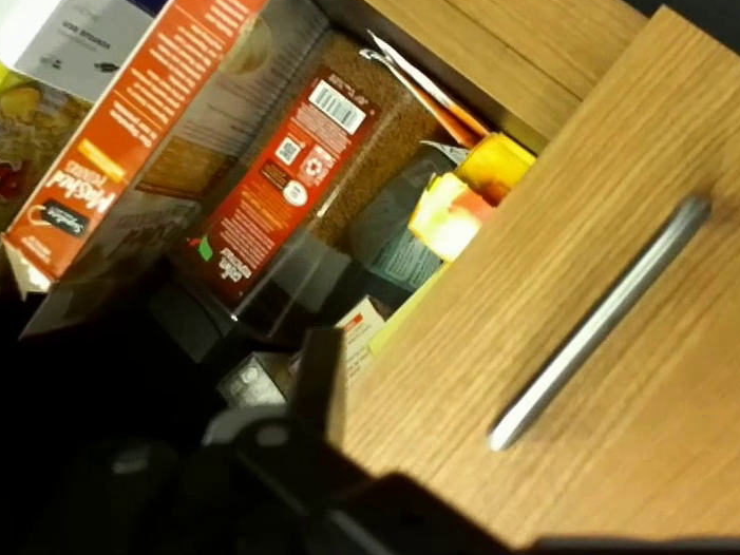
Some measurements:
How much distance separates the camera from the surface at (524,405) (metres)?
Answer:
0.225 metres.
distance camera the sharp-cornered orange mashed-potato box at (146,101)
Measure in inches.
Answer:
The sharp-cornered orange mashed-potato box at (146,101) sits about 16.5 inches away.
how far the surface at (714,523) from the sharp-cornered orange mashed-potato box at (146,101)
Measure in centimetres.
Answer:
About 33.7 centimetres.
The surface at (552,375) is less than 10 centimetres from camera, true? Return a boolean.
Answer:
False
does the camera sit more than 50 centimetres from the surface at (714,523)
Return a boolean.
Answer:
False
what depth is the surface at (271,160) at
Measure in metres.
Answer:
Its depth is about 0.471 metres.
